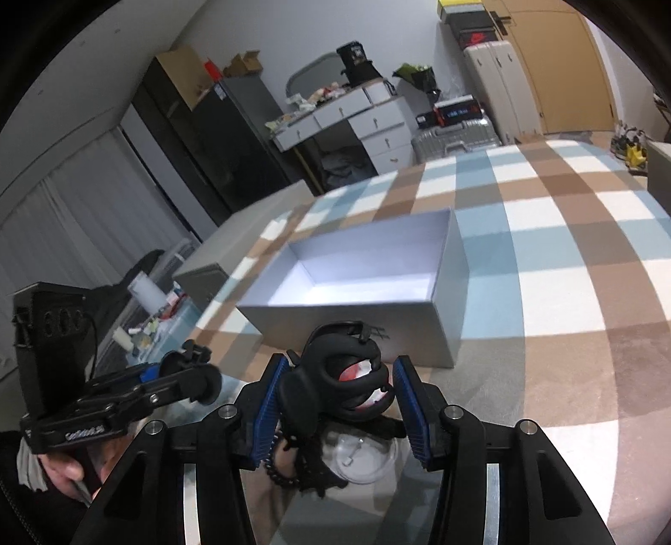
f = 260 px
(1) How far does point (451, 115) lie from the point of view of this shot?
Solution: approximately 1076 mm
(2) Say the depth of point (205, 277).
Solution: approximately 594 mm
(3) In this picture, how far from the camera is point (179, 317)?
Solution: approximately 835 mm
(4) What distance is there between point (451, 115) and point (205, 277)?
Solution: approximately 1315 mm
